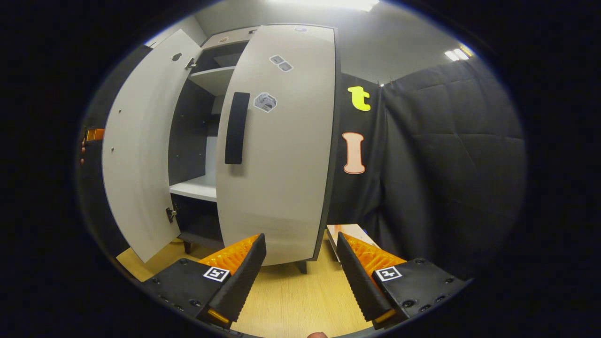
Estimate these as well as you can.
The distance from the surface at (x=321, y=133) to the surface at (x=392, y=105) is 99.0 cm.
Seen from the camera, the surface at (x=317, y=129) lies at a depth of 32.5 cm.
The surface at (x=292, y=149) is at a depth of 31.4 cm.
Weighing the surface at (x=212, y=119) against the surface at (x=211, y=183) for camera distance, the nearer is the surface at (x=211, y=183).
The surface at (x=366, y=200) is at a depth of 100.5 cm.
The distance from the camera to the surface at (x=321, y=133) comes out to 33.1 cm.
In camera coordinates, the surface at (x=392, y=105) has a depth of 89.1 cm.
